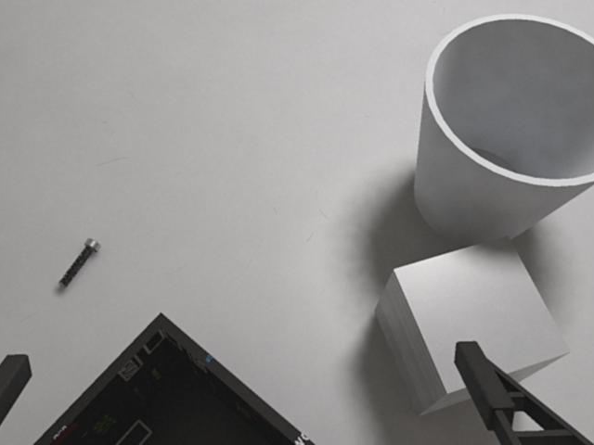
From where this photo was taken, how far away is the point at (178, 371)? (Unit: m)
0.265 m.
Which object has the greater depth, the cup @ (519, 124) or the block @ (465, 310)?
The cup.
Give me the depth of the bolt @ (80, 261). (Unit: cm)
28.8 cm.
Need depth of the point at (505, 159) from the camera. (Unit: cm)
32.6 cm.
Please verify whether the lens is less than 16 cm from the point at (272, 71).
No.
